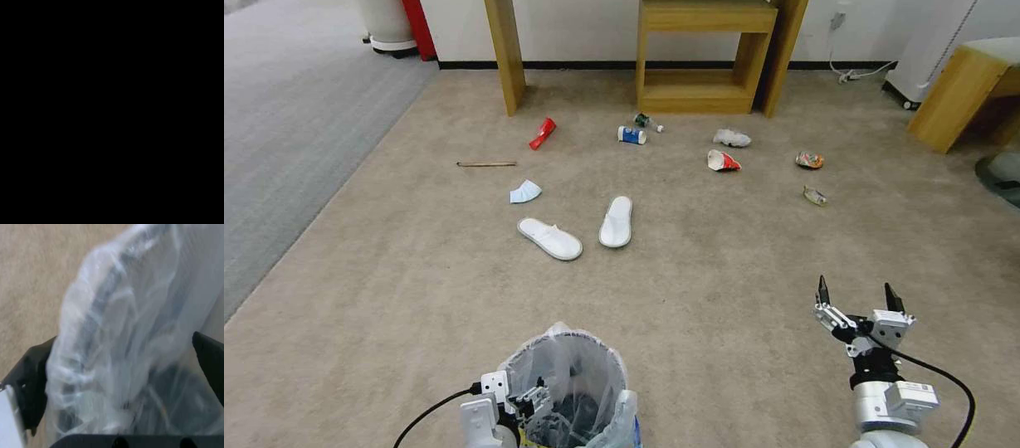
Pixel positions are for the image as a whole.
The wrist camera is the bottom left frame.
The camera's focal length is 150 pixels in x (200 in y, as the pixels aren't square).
Prompt: What is the distance between the camera and point [29, 258]? Answer in mm. Roughly is fine.
Response: Approximately 414 millimeters.

Prompt: What's the length of the vector from point [54, 265] to point [27, 335]? Answer in mm. Roughly is fine.
Response: Approximately 153 millimeters.

Prompt: How far away does point [7, 328] sit from the point where this was shot? Answer in mm. Roughly is fine.
Response: Approximately 362 millimeters.

Prompt: What's the camera's distance to point [57, 325]? Answer in mm. Roughly is fine.
Response: Approximately 366 millimeters.

Prompt: Along the viewing direction, how far away is point [27, 335]? Answer in mm. Roughly is fine.
Response: Approximately 358 millimeters.

